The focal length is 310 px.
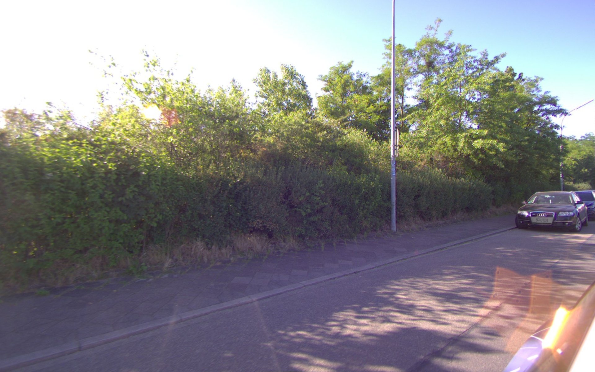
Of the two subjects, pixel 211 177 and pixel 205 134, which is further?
pixel 205 134

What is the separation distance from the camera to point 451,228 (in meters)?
11.1

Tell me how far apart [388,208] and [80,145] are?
871 cm

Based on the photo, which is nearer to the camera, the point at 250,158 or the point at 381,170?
the point at 250,158

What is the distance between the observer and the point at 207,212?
6.22 m

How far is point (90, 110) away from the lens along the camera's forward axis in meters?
7.10

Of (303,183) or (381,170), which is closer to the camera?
(303,183)

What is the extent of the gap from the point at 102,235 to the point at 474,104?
19.8 m

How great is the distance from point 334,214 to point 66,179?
19.9 ft

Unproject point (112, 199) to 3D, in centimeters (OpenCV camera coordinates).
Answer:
(-298, 27, 508)

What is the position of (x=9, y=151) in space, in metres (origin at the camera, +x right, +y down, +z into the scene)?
(-4.65, -0.49, 5.04)

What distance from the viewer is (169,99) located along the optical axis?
503 centimetres

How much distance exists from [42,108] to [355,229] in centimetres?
790

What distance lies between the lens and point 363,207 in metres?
8.94

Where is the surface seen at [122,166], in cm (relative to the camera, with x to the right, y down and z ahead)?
(-297, -28, 535)

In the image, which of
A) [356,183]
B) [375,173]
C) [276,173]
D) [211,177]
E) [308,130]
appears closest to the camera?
[211,177]

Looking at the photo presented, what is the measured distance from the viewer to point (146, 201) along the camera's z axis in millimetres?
5358

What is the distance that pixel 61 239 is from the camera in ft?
15.5

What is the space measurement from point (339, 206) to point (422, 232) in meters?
3.32

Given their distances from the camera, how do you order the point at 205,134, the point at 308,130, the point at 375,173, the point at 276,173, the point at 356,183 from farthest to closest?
1. the point at 375,173
2. the point at 308,130
3. the point at 356,183
4. the point at 276,173
5. the point at 205,134

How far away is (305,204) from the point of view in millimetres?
7559

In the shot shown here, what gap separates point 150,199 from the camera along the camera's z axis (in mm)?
5397

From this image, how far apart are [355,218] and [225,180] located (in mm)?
4242
